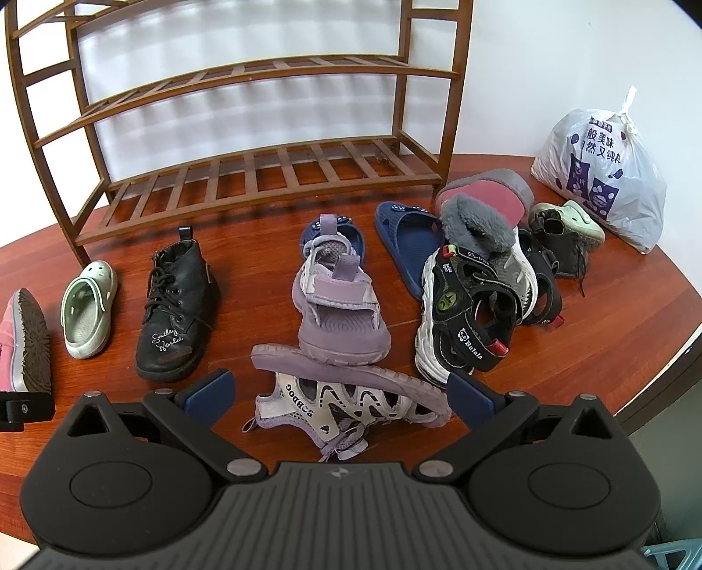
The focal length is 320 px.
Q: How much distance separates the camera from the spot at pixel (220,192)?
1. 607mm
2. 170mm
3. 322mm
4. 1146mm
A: 1.
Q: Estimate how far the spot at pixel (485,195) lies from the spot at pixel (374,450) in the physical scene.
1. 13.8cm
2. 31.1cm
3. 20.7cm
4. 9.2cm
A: 2.
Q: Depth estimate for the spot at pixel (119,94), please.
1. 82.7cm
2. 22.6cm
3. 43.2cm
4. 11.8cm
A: 3.
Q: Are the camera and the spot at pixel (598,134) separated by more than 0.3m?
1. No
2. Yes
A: 2.
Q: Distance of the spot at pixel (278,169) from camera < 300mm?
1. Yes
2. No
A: 2.
